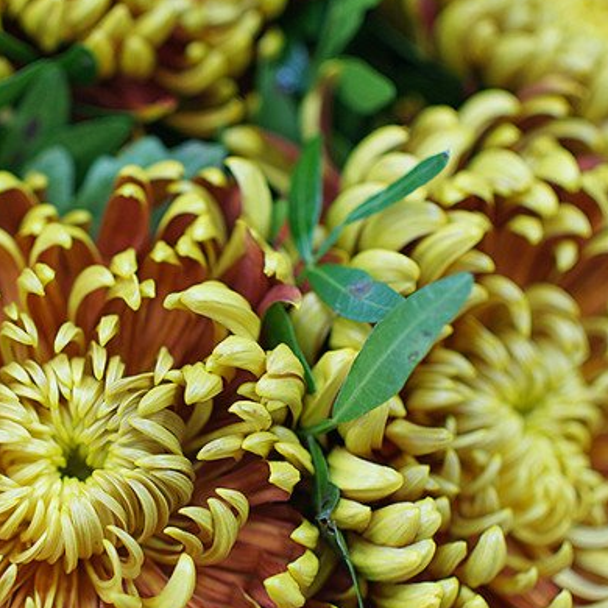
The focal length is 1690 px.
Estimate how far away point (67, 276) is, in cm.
25.8
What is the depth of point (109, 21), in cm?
27.8
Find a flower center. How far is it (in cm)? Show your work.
Position in the image: (526, 417)
Opposite edges: (510, 314), (544, 544)
Apparent size = √((544 - 510)² + (544 - 314)²) = 232 px
Physical size ≈ 3.8 cm
Depth = focal length · physical size / apparent size = 1690 · 3.8 / 232 = 27.7 cm
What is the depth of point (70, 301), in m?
0.254
